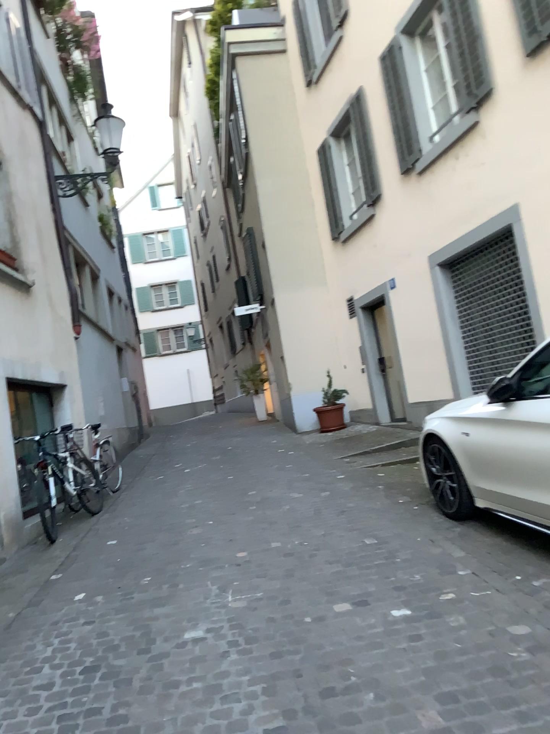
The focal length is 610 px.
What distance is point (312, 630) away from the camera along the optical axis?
3.05 m

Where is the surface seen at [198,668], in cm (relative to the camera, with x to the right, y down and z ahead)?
(-35, 144, 283)

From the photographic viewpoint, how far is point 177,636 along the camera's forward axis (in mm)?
3193

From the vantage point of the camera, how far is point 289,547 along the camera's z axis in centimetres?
445

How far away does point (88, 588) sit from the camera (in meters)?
4.14

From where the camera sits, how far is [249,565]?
4188 mm

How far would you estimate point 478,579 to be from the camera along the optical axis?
3.40 meters

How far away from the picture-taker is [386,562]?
12.7ft

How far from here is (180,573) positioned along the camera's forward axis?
4191mm

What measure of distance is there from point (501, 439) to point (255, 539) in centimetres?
211

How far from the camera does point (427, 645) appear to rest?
2756 mm

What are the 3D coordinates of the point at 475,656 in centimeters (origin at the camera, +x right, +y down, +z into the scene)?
(87, 128, 261)

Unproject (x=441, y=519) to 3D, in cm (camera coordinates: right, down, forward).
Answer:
(126, 121, 458)

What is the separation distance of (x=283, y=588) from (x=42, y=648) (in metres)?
1.38
